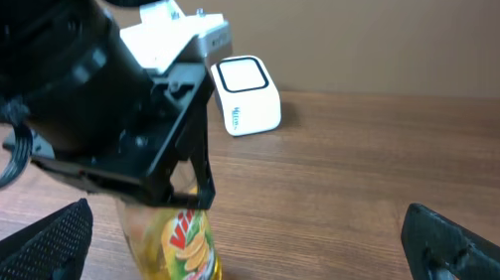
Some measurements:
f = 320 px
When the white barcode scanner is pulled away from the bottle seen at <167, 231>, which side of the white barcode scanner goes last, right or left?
Left
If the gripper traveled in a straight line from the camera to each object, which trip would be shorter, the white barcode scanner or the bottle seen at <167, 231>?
The bottle
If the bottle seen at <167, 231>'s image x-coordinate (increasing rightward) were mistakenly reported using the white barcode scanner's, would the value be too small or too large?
Too large
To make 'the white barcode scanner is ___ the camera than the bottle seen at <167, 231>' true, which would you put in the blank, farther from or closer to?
Farther from
